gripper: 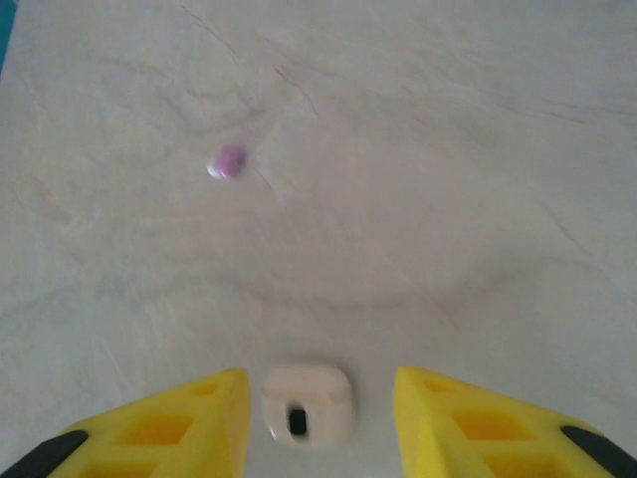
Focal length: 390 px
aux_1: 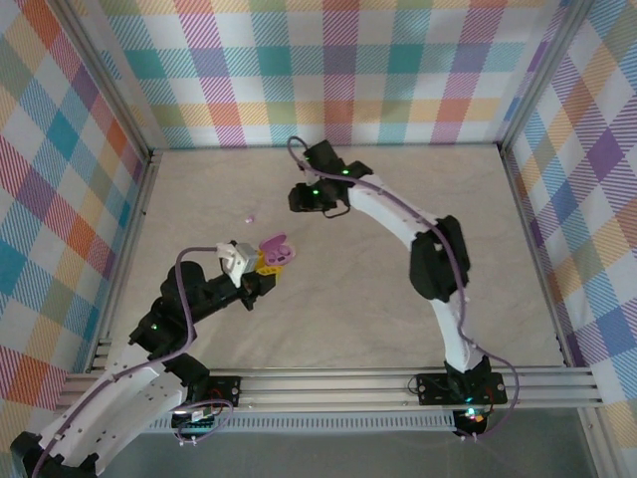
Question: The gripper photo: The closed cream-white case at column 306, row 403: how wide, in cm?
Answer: 5.2 cm

